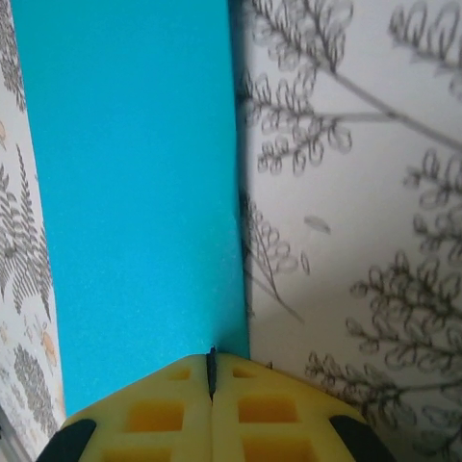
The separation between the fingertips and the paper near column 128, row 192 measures 51 millimetres.
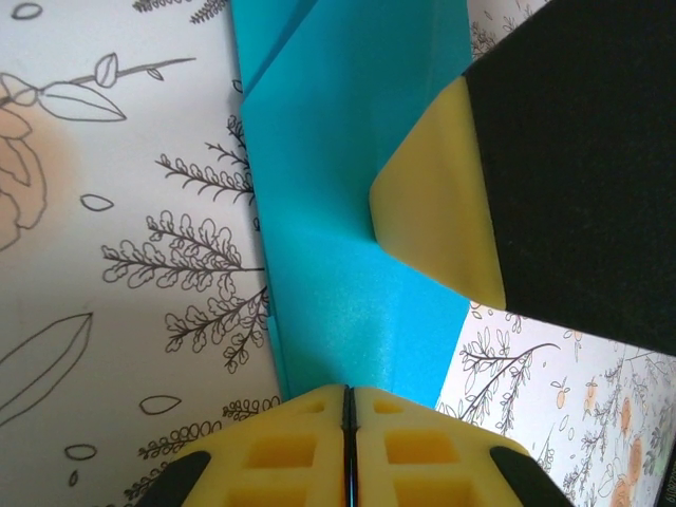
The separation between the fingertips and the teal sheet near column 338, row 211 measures 45 millimetres.
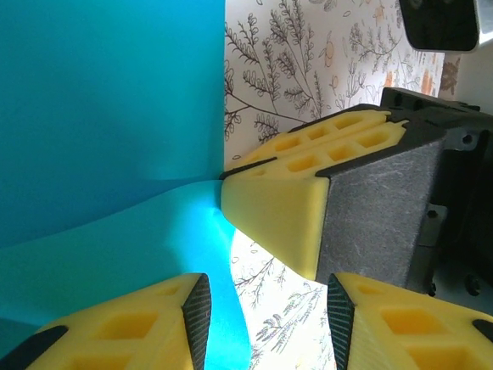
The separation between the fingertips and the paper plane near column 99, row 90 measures 69 millimetres.
